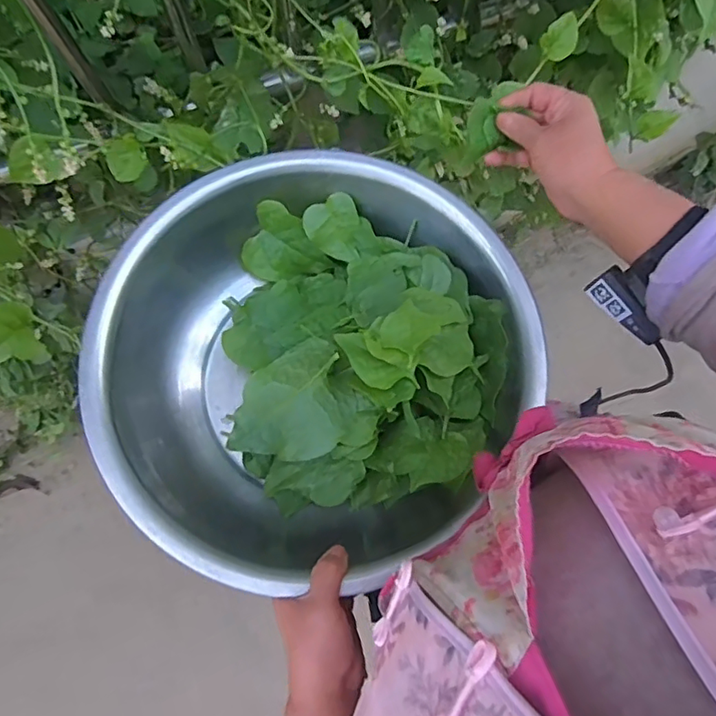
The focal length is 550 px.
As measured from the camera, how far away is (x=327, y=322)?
519mm

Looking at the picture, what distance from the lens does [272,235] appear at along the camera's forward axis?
543 mm

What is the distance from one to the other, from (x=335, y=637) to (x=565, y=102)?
17.34 inches

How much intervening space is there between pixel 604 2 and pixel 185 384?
57.7cm

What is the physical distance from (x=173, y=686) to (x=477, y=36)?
156.8 centimetres

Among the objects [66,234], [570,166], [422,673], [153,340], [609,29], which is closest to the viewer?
[422,673]

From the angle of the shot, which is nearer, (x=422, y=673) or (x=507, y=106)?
(x=422, y=673)

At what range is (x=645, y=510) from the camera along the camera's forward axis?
0.252m

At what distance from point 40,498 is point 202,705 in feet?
2.213

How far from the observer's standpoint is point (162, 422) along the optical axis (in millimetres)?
489

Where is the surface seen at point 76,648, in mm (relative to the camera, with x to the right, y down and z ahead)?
(-686, 706, 1357)

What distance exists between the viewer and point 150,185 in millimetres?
685

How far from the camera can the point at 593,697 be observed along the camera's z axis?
210mm

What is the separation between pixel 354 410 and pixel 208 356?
17.0 centimetres

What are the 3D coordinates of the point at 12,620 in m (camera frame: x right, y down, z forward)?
(-0.820, 0.623, 1.328)

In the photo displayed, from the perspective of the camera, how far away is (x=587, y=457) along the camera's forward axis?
294mm

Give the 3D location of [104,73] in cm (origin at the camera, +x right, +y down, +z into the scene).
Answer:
(-32.0, -36.1, 70.2)

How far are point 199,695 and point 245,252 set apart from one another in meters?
1.362

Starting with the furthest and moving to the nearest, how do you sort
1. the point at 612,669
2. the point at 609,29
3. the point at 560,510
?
the point at 609,29 → the point at 560,510 → the point at 612,669

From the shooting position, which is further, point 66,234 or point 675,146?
point 675,146

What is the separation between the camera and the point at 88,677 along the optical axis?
1376mm

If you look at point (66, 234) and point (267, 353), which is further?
point (66, 234)

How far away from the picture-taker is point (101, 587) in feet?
4.514
